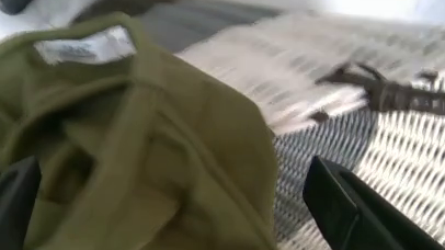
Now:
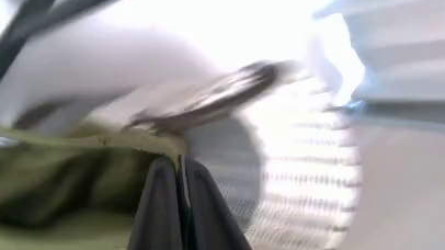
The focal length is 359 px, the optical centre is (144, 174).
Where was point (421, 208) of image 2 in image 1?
out of view
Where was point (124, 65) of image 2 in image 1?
out of view
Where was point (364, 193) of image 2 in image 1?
hidden
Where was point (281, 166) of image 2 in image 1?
[398, 148]
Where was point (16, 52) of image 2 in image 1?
out of view
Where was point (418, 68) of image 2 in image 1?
out of view
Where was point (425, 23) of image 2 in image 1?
out of view
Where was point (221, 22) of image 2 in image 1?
out of view
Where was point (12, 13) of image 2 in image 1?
out of view
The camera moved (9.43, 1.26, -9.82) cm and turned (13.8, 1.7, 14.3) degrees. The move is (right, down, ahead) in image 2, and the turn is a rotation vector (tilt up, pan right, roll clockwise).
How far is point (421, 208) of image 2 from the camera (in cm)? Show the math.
In image 1: out of view, so can't triangulate
Depth ≈ 87.7 cm
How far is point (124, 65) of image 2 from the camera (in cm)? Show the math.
In image 1: out of view, so can't triangulate
Depth ≈ 77.3 cm
